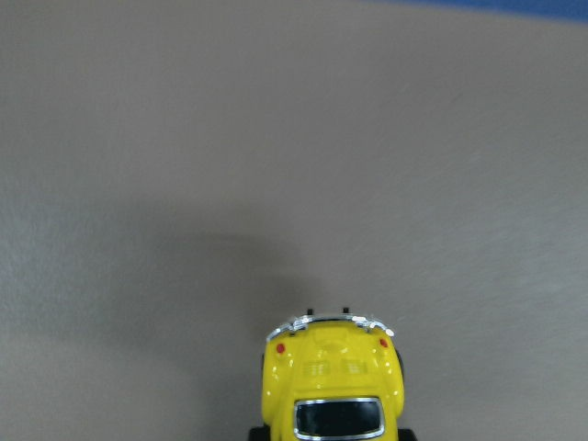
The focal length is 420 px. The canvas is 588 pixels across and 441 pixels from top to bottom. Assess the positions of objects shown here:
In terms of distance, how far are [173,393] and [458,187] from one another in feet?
0.54

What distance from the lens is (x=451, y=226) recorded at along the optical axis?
196 millimetres

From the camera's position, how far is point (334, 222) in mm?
192

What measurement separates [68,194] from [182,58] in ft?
0.25

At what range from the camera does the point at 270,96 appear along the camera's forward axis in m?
0.18

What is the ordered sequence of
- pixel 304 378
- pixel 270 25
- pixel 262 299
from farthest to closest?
pixel 262 299 > pixel 270 25 > pixel 304 378

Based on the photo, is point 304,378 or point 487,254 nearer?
point 304,378

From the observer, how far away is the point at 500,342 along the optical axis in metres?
0.21

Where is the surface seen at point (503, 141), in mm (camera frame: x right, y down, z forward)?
(94, -35, 190)

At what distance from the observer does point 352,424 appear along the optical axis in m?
0.12

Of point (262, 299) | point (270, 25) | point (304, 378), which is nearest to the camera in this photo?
point (304, 378)

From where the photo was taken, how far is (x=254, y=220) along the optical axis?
19.0cm

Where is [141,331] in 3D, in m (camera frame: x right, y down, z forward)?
(-0.071, 0.052, 0.197)

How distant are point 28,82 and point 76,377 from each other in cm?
13.4

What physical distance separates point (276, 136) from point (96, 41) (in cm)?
8.3

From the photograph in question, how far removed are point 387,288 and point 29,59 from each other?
0.18 meters

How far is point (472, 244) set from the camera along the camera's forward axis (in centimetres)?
19.8

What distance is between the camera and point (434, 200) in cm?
19.3

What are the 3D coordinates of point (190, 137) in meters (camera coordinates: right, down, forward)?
(-0.045, -0.035, 0.183)

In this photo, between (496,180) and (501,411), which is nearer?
(496,180)

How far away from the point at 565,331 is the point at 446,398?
0.07 m

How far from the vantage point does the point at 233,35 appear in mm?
176
